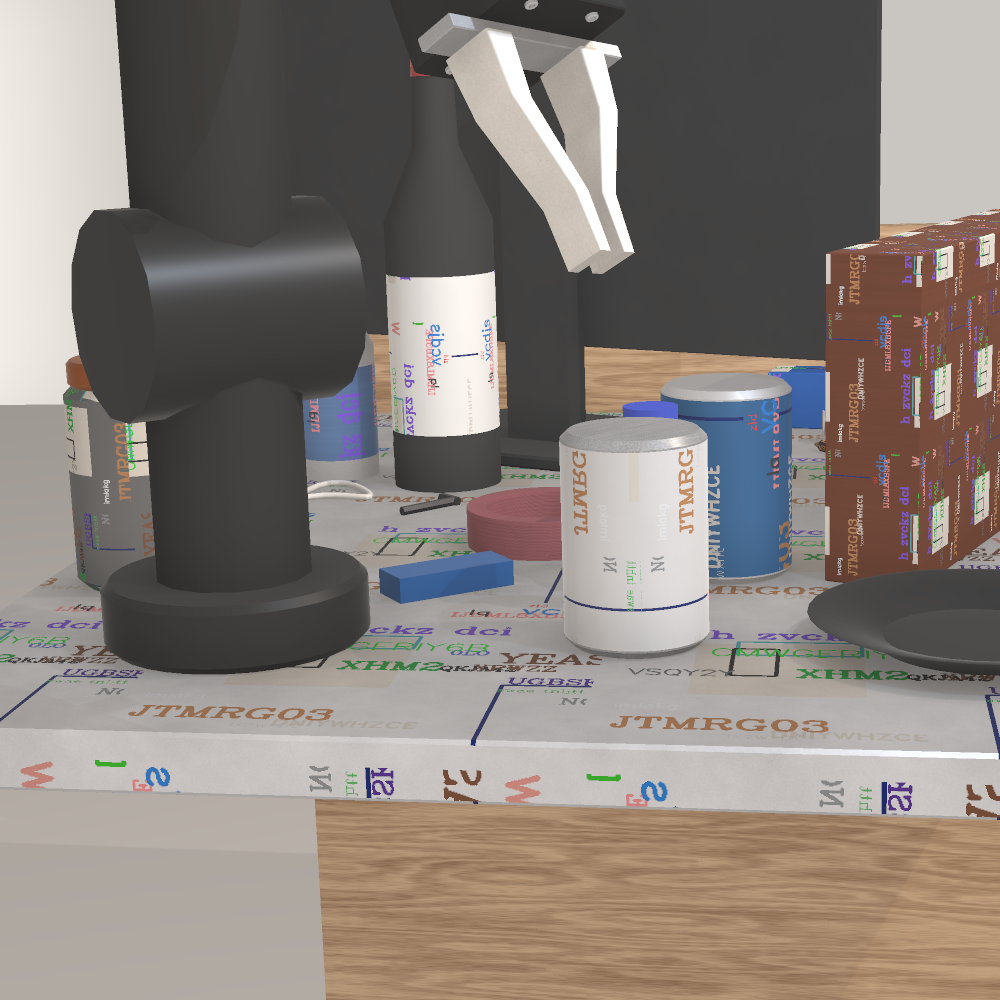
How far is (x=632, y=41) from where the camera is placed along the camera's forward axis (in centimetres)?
140.5

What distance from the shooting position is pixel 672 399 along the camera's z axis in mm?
1092

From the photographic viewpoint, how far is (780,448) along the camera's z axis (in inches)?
42.96

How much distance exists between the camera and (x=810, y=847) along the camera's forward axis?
68.54 inches

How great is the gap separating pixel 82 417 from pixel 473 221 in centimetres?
34.7

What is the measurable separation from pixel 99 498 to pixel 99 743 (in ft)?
0.82

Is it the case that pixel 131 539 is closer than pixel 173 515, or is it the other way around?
pixel 173 515

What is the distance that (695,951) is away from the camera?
1.78 metres

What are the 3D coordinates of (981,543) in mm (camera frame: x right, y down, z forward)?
(288, 26, 1168)

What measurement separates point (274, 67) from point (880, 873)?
3.454 feet

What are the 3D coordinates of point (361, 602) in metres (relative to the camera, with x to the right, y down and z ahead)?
(-0.071, 0.053, 1.007)

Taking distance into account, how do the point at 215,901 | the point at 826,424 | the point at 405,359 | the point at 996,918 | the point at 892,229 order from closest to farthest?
the point at 826,424, the point at 405,359, the point at 892,229, the point at 996,918, the point at 215,901

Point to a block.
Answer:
[446, 576]

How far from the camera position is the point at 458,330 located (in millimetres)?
1338

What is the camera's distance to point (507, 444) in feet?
4.84

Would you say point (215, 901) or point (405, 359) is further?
point (215, 901)

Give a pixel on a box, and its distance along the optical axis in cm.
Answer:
(912, 399), 105.2 cm

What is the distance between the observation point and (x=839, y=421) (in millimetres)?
1076

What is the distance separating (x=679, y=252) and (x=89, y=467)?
50.5cm
